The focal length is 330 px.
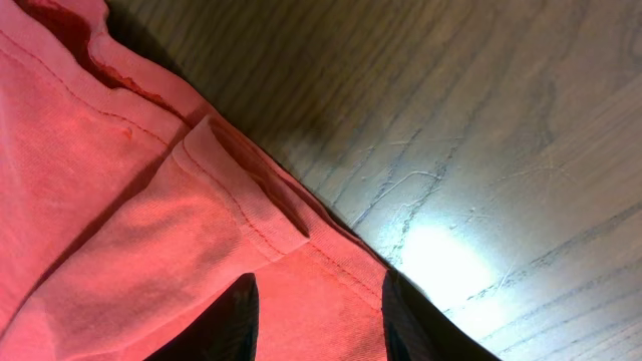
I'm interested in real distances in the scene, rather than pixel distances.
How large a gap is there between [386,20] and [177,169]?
9.7 cm

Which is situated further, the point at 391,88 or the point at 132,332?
the point at 132,332

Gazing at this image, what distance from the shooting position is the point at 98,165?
0.447ft

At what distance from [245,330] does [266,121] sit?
75mm

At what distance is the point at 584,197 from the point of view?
12.9cm

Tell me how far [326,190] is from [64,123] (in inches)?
4.32

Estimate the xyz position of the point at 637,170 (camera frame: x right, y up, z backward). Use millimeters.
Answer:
(124, 3, -125)

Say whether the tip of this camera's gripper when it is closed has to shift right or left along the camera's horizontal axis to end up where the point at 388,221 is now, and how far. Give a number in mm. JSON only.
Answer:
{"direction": "right", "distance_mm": 30}

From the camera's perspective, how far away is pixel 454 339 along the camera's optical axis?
6.2 centimetres

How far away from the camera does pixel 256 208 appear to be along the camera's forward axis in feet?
0.43

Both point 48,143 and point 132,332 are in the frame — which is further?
point 132,332

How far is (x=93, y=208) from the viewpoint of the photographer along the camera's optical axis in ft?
0.47

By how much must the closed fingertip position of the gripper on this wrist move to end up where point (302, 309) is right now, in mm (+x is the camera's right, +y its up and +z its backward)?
(-7, -27, -60)

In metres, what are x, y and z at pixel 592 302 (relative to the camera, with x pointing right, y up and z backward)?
(0.123, -0.056, -0.145)

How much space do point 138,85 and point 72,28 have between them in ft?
0.10

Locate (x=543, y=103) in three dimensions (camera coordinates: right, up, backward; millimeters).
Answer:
(83, 28, -119)

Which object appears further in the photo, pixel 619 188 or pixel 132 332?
pixel 132 332

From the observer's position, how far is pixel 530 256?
0.14m

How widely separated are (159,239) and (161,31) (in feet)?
0.27

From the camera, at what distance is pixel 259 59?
0.392 ft

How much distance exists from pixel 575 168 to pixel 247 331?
0.13 meters

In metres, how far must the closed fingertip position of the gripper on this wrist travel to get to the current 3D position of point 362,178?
0.05

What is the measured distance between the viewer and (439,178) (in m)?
0.13

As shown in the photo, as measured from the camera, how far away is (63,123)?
0.429 feet

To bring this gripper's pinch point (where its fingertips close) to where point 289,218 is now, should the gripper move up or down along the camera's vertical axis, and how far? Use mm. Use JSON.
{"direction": "up", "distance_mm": 19}
